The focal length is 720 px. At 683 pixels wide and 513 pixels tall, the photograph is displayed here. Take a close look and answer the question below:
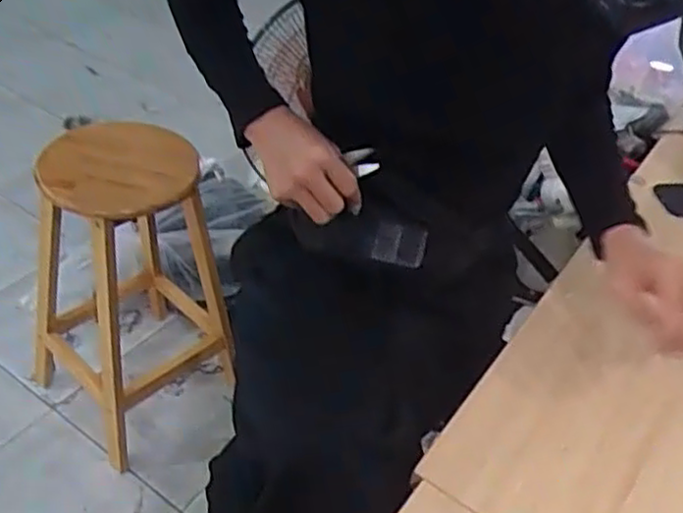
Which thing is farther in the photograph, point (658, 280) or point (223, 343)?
point (223, 343)

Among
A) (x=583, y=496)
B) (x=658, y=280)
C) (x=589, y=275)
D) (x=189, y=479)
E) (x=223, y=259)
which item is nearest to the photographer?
(x=583, y=496)

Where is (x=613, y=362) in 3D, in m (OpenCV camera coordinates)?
(0.316, 0.123, 0.833)

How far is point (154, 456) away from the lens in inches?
58.82

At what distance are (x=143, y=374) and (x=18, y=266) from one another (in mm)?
508

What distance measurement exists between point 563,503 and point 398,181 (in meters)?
0.38

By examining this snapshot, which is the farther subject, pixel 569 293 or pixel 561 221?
pixel 561 221

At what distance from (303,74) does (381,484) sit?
82.0cm

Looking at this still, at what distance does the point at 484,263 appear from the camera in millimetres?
907

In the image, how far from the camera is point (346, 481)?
70.3cm

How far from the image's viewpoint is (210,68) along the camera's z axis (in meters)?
0.84

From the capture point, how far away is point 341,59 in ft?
3.42

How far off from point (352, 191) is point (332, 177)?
33 millimetres

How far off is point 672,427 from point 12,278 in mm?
1593

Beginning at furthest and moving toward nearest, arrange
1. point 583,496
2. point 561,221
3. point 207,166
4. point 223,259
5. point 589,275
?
point 207,166 > point 223,259 > point 561,221 > point 589,275 > point 583,496

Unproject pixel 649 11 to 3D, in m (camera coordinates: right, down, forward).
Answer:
(0.198, -0.158, 0.461)

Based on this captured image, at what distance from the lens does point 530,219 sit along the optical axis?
1.32 meters

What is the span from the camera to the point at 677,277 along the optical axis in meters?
0.76

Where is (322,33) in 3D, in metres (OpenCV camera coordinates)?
(-0.026, -0.300, 0.967)

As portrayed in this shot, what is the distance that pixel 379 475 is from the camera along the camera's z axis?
0.70m

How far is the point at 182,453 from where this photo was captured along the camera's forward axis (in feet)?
4.95

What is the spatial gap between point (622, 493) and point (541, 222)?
2.281 ft
